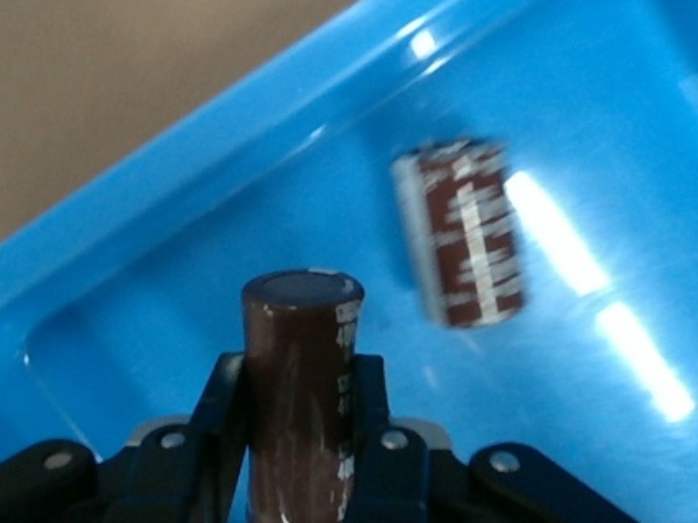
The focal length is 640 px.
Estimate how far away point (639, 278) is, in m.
0.19
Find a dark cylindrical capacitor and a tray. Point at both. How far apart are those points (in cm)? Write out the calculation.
Dark cylindrical capacitor: pixel (456, 211), depth ~ 15.9 cm
Tray: pixel (636, 27), depth ~ 18.1 cm
Offset across the image ~ 7.5 cm
Depth offset = 18.1 - 15.9 = 2.2 cm
Total distance = sqrt(offset across the image**2 + depth offset**2) = sqrt(7.5**2 + 2.2**2) = 7.8 cm
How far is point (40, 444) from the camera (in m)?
0.11
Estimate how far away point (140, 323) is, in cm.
19.3
